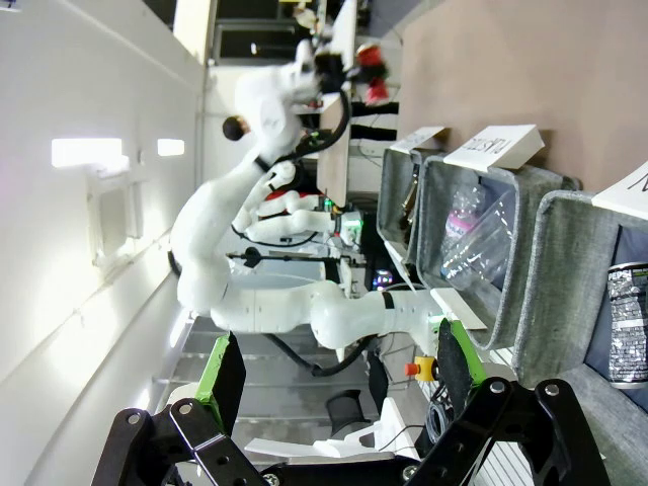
Need depth of the basket seen at x=563, y=289 from the camera. A rough figure will do.
1 foot

Which of the spot at pixel x=247, y=64 or the black can seen at x=628, y=323 is the shorter distance from the camera?
A. the spot at pixel x=247, y=64 B. the black can seen at x=628, y=323
B

From where the camera stands, is the spot at pixel x=592, y=290 or the spot at pixel x=61, y=131 closer?
A. the spot at pixel x=61, y=131 B. the spot at pixel x=592, y=290
B

What is the depth value of the spot at pixel x=436, y=423?
A. 10 feet B. 3 feet C. 18 feet D. 6 feet
B

